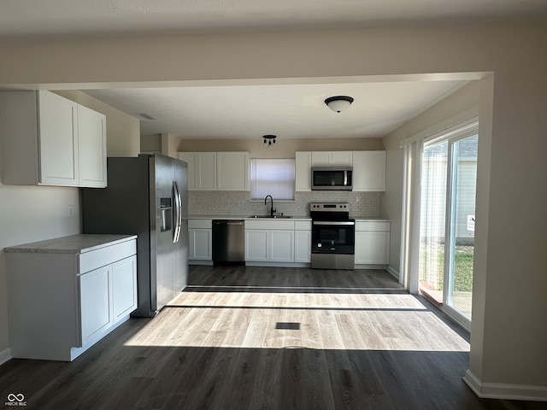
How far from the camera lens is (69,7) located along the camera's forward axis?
1732 mm

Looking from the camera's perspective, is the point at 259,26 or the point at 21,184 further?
the point at 21,184

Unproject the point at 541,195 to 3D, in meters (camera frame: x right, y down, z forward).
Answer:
(1.73, -0.06, 1.95)

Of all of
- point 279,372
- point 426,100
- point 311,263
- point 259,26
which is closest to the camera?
point 259,26

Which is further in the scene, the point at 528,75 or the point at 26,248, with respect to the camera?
the point at 26,248

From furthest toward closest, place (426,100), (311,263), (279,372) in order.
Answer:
(311,263) > (426,100) > (279,372)

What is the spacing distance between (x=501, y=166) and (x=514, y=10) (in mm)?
914

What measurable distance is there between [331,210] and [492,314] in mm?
3840

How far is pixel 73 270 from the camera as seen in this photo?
237cm

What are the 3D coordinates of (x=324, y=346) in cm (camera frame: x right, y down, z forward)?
(45, 125, 267)

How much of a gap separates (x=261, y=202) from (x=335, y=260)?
1835 millimetres

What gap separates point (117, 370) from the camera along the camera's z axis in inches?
91.3

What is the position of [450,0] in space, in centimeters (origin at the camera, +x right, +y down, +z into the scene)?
(98, -113, 166)

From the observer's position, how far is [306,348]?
2.63 metres

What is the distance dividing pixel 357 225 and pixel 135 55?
13.9 ft

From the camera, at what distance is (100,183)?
309 cm

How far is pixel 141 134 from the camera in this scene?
5.42 meters

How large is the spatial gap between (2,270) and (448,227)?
13.8ft

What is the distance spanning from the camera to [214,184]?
5746 millimetres

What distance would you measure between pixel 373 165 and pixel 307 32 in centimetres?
389

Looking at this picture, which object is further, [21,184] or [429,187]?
[429,187]

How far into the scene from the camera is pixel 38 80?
217 cm

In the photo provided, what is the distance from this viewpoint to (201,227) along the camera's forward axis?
18.0 feet
